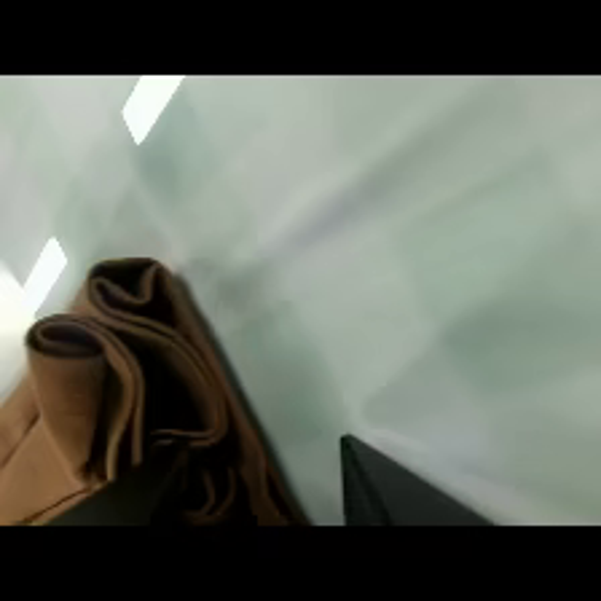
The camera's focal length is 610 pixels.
I need to know if the spot at pixel <460, 465> is closer than 8 cm to the camera.
Answer:
no
Tell me the distance between the camera and the spot at pixel <435, 328>. Report lengths in cm.
Answer:
14.4 cm
The spot at pixel <524, 401> is how far from the spot at pixel <449, 194>, in cm?
Answer:
4.8 cm
How much is the distance from the spot at pixel <89, 207> to the spot at pixel <38, 116>, in cm?
Answer:
4.2 cm
What's the length of the vector from the spot at pixel <435, 328> to the spot at pixel <213, 331>, in cm?
Answer:
8.7 cm
I want to know how far the spot at pixel <213, 331> is from the camera. Report lengths in cm.
Answer:
21.0 cm
